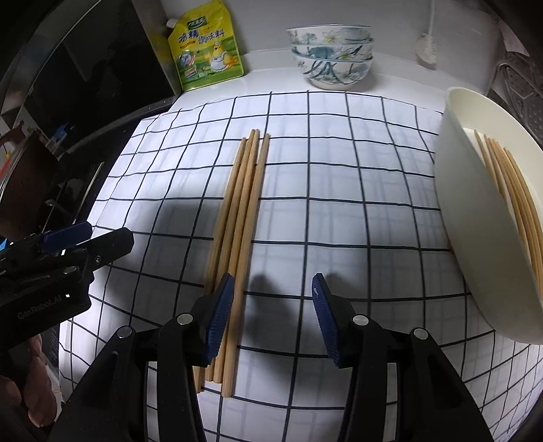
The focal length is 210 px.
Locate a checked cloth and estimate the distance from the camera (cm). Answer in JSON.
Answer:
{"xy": [356, 190], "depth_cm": 16.4}

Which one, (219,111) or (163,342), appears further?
(219,111)

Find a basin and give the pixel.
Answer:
[475, 245]

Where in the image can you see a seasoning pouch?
(207, 51)

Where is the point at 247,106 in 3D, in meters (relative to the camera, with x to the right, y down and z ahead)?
(-0.031, -0.155, 0.226)

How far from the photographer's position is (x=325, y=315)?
9.0 centimetres

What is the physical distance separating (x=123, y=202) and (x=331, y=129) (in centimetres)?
25.0

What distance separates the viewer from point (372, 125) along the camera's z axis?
7.73 inches

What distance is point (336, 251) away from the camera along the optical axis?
0.475ft

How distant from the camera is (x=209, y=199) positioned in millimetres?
181

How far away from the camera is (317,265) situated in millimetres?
142

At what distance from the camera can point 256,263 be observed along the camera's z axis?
5.88 inches

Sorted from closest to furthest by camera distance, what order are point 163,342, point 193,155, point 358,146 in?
point 163,342
point 358,146
point 193,155

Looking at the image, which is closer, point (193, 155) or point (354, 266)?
point (354, 266)

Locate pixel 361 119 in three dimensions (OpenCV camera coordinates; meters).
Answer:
(0.102, -0.129, 0.200)

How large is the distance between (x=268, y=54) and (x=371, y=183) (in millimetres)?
317

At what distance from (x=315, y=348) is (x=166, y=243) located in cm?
14.6

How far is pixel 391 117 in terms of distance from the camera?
195 millimetres

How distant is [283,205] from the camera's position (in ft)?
0.548

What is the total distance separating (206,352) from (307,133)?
20.9cm
